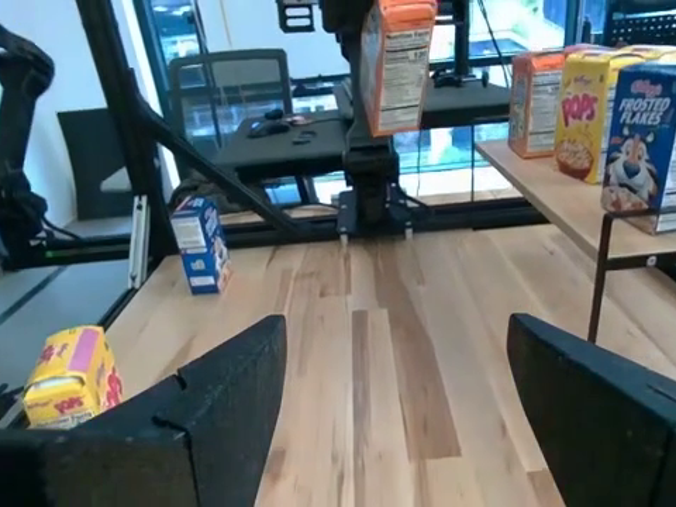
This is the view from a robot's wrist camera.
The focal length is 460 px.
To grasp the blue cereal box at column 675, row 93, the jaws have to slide right.
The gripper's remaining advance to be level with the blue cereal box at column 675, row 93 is 25 centimeters.
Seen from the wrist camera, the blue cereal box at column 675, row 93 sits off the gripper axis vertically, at 5 centimeters up.
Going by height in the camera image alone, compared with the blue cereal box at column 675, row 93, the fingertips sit lower.
